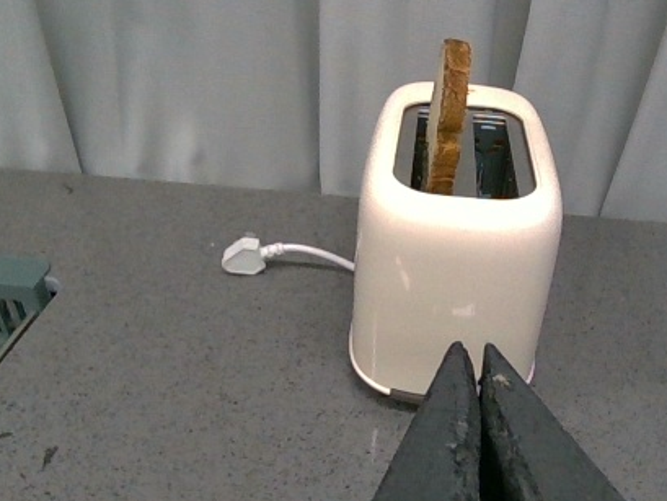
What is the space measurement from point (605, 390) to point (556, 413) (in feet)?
0.16

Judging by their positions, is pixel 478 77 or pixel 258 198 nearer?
pixel 478 77

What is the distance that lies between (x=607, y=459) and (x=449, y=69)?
0.28 metres

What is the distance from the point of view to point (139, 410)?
46.6 cm

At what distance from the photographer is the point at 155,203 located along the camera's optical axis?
701 mm

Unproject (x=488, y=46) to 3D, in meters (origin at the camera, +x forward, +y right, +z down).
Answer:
(0.600, 0.146, -0.192)

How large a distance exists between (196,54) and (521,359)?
439 millimetres

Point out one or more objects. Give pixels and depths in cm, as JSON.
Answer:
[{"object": "white plug", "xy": [242, 255], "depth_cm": 58.7}, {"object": "toaster", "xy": [455, 239], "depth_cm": 37.4}]

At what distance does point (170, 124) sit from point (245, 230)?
157mm

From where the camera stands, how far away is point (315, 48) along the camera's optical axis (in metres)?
0.64

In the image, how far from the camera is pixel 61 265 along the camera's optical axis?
24.12 inches

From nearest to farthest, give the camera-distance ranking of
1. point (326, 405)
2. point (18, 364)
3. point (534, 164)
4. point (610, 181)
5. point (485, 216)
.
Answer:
1. point (485, 216)
2. point (534, 164)
3. point (326, 405)
4. point (18, 364)
5. point (610, 181)

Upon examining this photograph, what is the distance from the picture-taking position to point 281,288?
22.74 inches

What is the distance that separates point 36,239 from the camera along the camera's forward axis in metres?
0.65

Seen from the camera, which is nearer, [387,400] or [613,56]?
[387,400]

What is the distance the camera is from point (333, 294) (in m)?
0.57

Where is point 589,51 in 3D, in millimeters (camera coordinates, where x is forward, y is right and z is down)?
(582, 238, -186)

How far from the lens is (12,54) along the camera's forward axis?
0.68m
